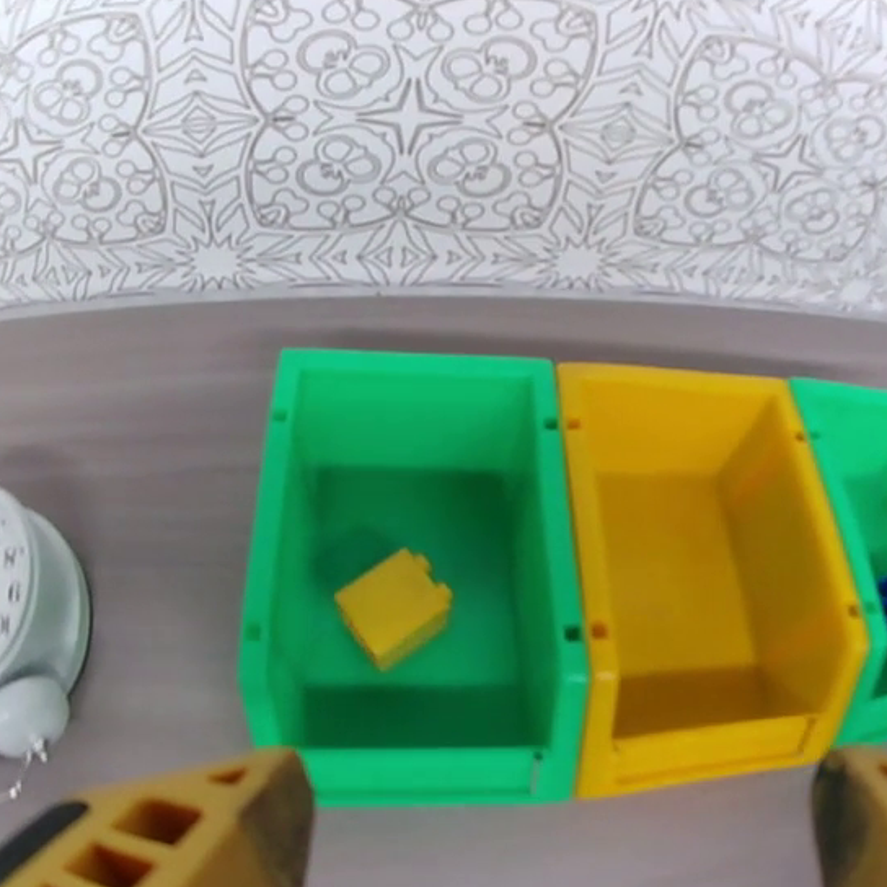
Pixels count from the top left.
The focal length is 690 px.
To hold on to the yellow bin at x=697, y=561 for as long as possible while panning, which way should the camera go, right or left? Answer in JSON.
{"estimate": "right"}
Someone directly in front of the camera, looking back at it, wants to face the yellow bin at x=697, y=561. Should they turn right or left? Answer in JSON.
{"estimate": "left"}
